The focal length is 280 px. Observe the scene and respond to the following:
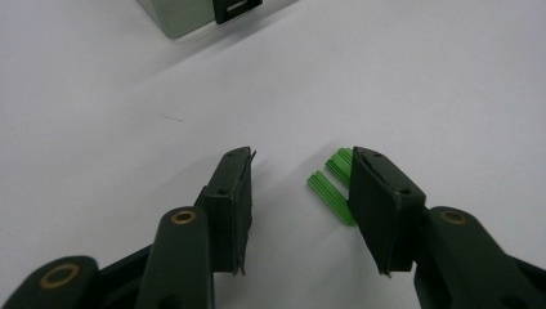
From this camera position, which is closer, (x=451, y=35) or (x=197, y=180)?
(x=197, y=180)

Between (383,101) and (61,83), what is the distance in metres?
0.151

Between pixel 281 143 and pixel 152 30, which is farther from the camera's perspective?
pixel 152 30

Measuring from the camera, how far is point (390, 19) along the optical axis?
0.514 feet

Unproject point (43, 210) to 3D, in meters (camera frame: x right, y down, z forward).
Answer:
(-0.088, 0.021, 0.106)

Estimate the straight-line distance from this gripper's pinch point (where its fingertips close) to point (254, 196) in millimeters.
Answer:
20

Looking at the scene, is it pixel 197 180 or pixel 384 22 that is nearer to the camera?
pixel 197 180

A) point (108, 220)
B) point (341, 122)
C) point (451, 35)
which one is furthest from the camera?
point (451, 35)

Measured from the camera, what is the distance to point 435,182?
120 millimetres

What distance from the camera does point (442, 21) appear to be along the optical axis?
159 mm

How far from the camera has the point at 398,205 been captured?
0.067 m

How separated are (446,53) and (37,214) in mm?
203

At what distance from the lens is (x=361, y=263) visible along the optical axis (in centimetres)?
10.5

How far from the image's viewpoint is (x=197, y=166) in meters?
0.116

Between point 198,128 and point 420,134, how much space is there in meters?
0.101

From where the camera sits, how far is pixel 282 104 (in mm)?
130

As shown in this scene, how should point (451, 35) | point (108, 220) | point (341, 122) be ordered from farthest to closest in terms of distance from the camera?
point (451, 35) → point (341, 122) → point (108, 220)

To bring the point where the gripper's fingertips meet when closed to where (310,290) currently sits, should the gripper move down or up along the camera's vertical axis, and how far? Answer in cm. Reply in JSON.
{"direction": "down", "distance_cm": 4.2}

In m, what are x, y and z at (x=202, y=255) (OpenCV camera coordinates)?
(-0.013, 0.019, 0.053)

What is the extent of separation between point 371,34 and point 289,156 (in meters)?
0.087

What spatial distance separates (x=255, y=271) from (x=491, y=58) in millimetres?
163

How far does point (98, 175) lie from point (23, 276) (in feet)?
0.132

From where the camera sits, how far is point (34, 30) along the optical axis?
14.0cm

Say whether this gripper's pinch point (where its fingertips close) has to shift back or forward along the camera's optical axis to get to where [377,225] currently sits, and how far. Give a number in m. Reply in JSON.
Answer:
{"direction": "back", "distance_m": 0.038}

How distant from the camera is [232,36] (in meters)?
0.145

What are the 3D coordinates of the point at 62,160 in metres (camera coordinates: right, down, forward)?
(-0.087, 0.002, 0.114)

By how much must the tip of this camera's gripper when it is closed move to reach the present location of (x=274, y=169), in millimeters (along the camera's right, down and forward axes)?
(-9, -1, 4)
